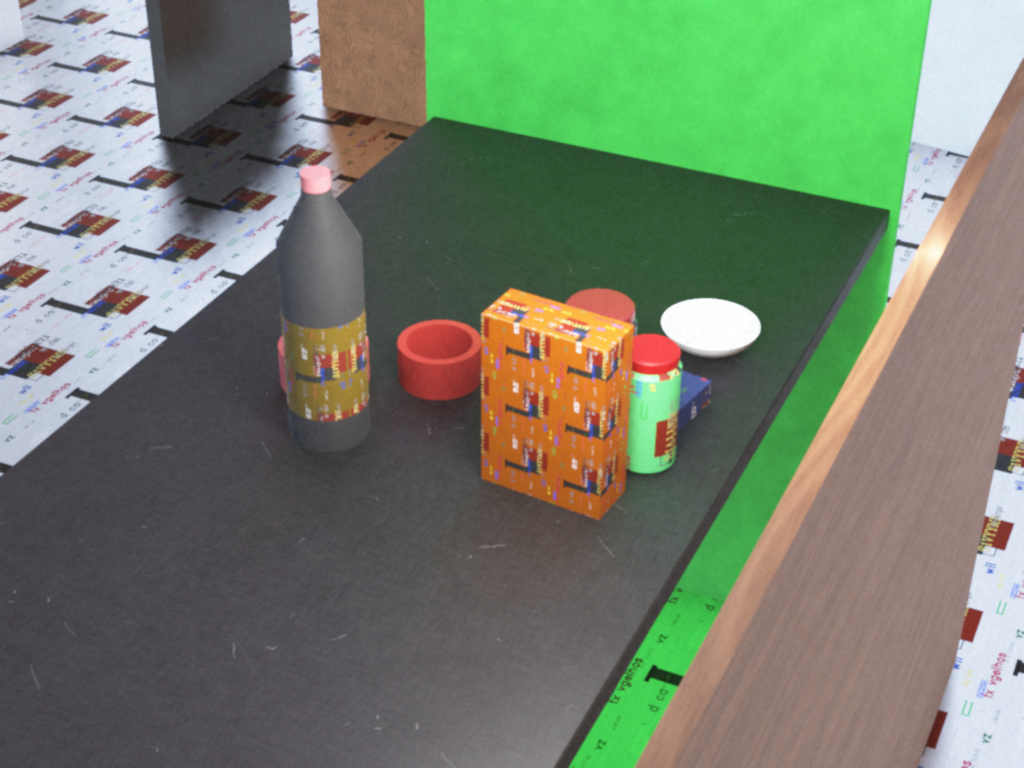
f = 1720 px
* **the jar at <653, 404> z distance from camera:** 1.76 metres
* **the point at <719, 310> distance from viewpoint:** 2.07 metres
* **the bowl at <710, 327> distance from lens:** 2.06 metres
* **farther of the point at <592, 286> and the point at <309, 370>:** the point at <592, 286>
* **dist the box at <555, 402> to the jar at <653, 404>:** 0.12 metres
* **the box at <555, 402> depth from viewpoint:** 1.70 metres
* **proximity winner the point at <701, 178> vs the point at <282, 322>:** the point at <282, 322>
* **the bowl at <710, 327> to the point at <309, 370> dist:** 0.53 metres
